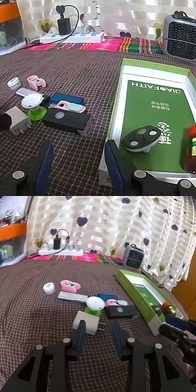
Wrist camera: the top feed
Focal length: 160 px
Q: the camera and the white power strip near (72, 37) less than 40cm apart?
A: Nope.
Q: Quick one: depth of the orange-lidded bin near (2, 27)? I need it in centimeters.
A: It's 53.9cm away.
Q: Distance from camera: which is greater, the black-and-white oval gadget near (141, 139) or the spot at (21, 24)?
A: The spot at (21, 24), I'd say.
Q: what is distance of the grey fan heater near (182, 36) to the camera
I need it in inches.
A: 14.5in or so.
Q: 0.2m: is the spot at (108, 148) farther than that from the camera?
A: Nope.
